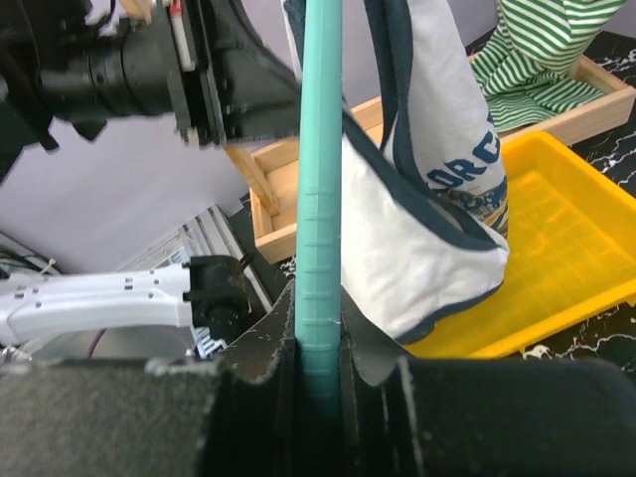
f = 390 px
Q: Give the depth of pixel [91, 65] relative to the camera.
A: Approximately 24.6 centimeters
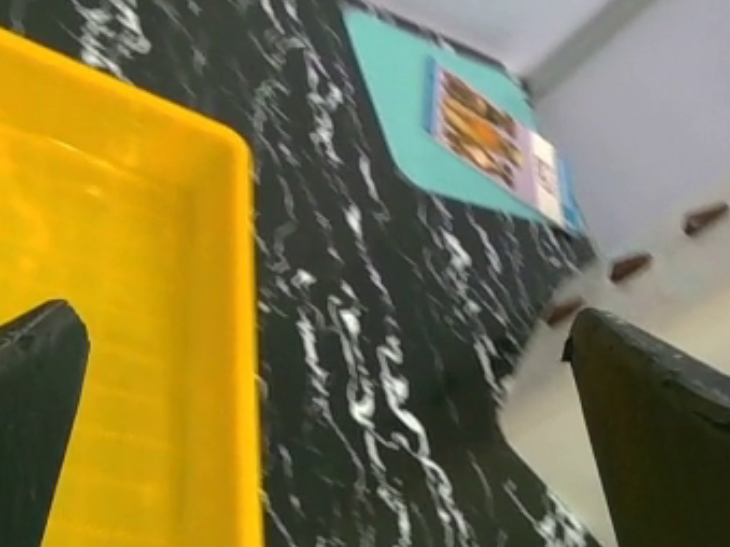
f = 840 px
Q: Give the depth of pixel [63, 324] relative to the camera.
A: Approximately 13.5 centimeters
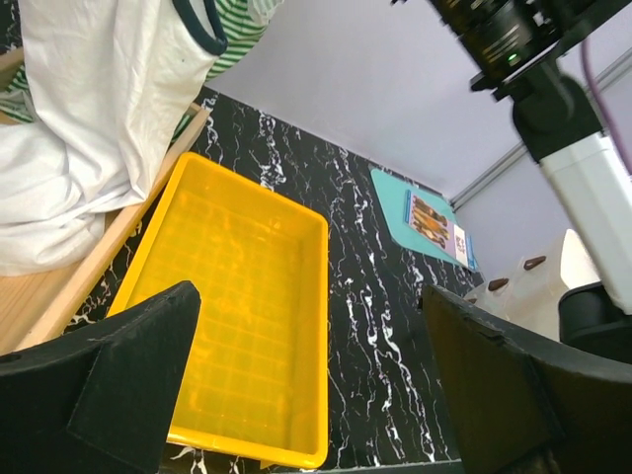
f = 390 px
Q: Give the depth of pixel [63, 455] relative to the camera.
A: Approximately 7.1 centimeters
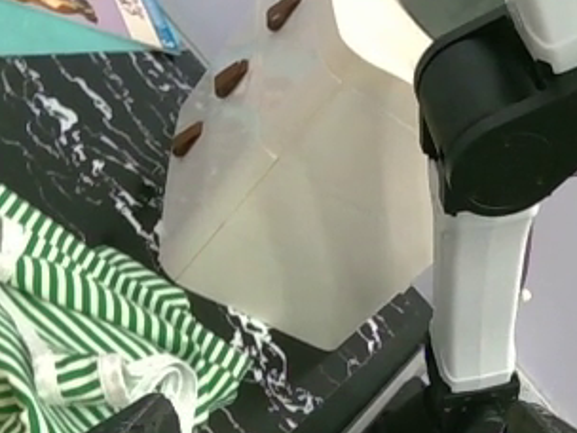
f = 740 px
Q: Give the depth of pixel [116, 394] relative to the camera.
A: Approximately 40.7 centimeters
